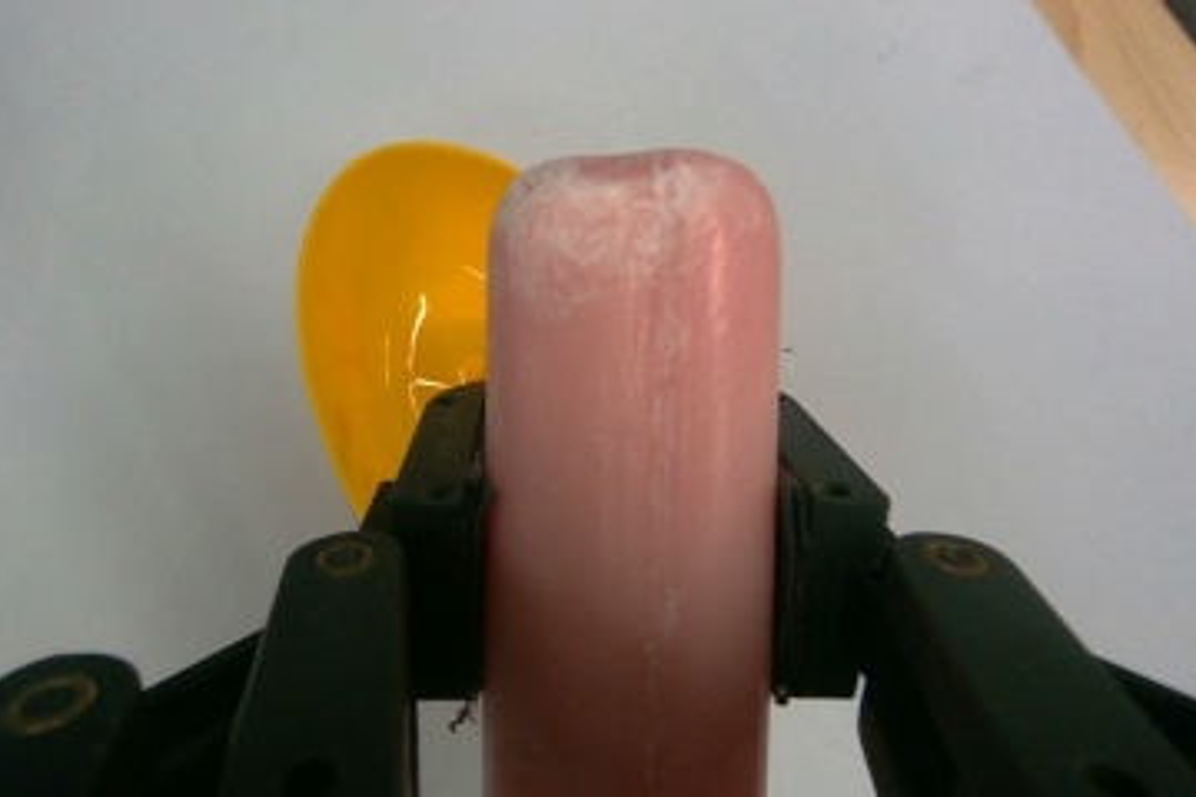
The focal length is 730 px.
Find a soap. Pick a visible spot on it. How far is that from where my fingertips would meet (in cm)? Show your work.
Where the fingertips would meet: pixel (600, 440), depth ≈ 11.2 cm
Soap: pixel (636, 237), depth ≈ 7.1 cm
Forward = object depth - fingertip depth = 7.1 - 11.2 = -4.1 cm
Right of the fingertips ≈ 0.0 cm
Down from the fingertips ≈ -2.2 cm
Straight-line distance = √(forward² + right² + down²) = √((-4.1)² + 0.0² + (-2.2)²) = 4.7 cm
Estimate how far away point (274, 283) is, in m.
0.206
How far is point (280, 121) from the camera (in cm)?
21.5
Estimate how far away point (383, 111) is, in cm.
21.6
